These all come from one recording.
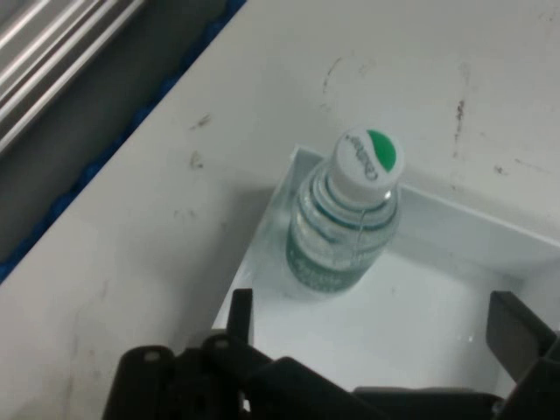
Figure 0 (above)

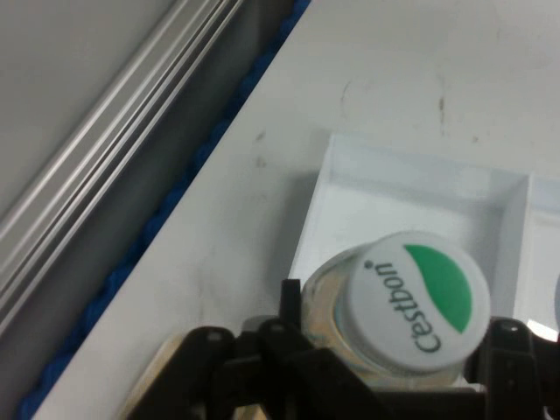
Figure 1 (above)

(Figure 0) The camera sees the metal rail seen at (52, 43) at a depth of 529 mm.
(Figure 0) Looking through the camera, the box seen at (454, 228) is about 381 mm away.
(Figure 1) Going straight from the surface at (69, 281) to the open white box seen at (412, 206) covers 468 mm.
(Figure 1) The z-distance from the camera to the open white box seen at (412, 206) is 588 mm.
